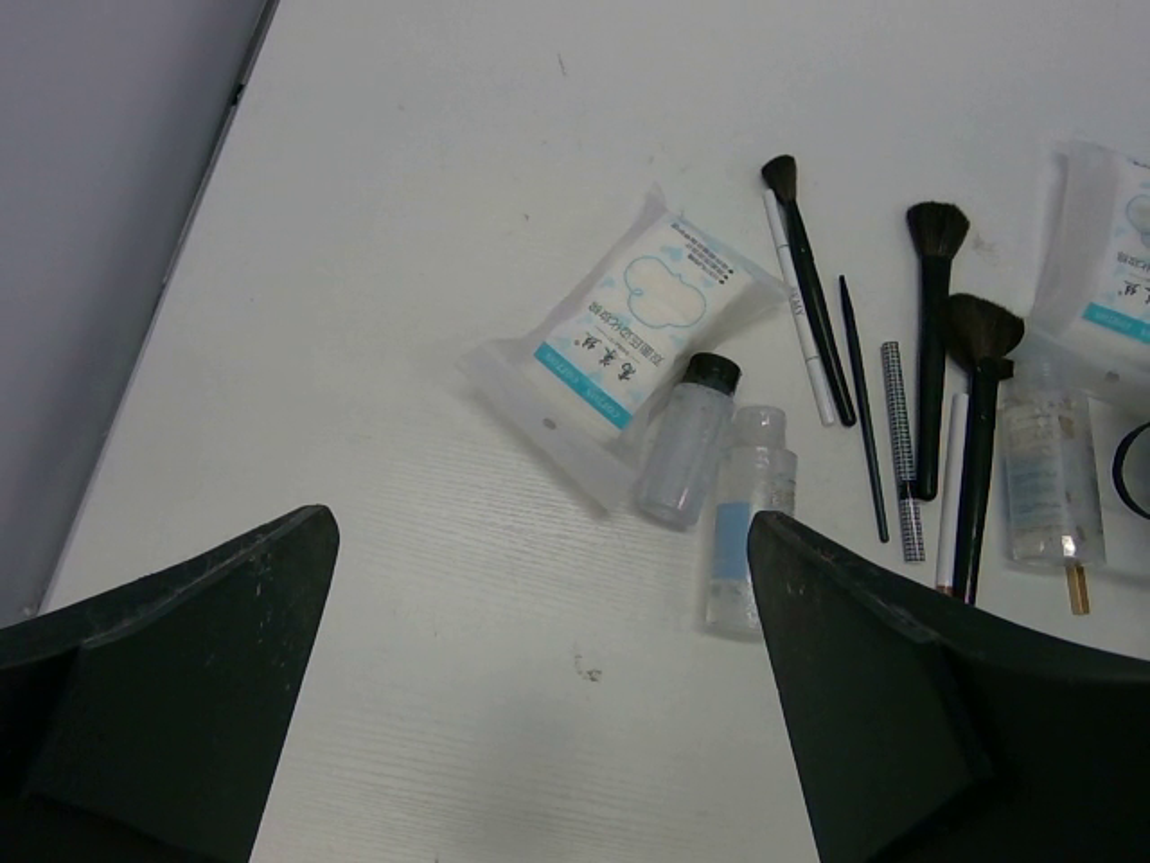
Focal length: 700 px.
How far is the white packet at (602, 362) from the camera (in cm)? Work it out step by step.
True size ≈ 15.0 cm
Edge pixels: (531, 439), (715, 241)
Size in the image = √((715 - 531)² + (439 - 241)²) = 270 px
Depth = focal length × true size / size in the image = 700 × 15.0 / 270 = 38.9 cm
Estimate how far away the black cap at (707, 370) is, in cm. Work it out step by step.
True size ≈ 2.7 cm
Edge pixels: (689, 365), (737, 379)
Size in the image = √((737 - 689)² + (379 - 365)²) = 50 px
Depth = focal length × true size / size in the image = 700 × 2.7 / 50 = 37.8 cm
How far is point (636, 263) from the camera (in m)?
0.375
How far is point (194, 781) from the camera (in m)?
0.095
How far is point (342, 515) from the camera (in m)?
0.379
